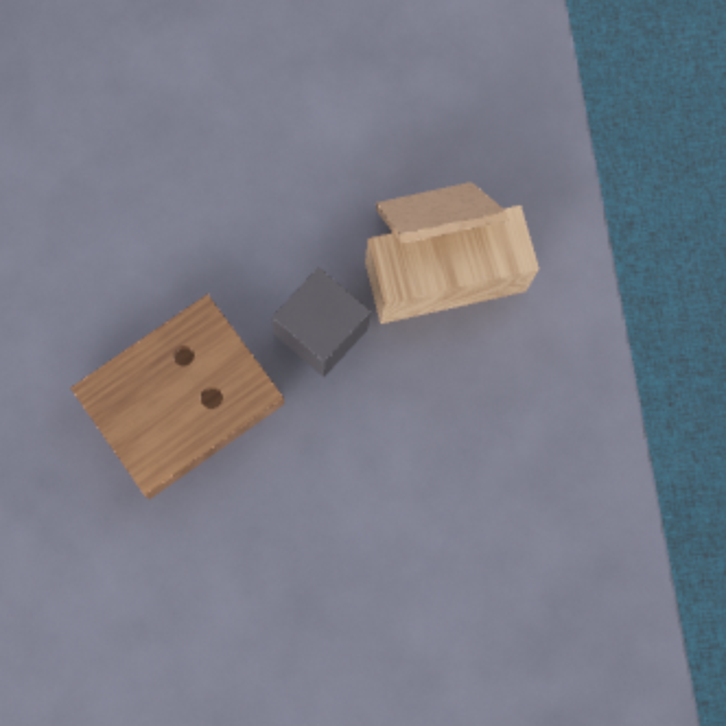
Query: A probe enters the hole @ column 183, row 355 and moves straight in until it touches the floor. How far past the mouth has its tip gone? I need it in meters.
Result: 0.008
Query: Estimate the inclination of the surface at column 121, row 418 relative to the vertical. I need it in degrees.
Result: 90
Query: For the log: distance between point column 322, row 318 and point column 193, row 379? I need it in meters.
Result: 0.081
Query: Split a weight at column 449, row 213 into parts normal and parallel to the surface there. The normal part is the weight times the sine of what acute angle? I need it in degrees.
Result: 36
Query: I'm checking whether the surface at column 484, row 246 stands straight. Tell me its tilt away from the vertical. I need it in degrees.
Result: 90
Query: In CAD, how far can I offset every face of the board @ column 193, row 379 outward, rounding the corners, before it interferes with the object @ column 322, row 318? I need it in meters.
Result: 0.019
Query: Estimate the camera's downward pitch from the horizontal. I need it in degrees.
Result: 76
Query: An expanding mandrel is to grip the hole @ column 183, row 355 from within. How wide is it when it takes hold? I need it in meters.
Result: 0.012
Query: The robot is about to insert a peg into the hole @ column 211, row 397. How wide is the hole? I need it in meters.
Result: 0.013
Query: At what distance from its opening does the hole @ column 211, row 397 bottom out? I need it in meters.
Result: 0.007
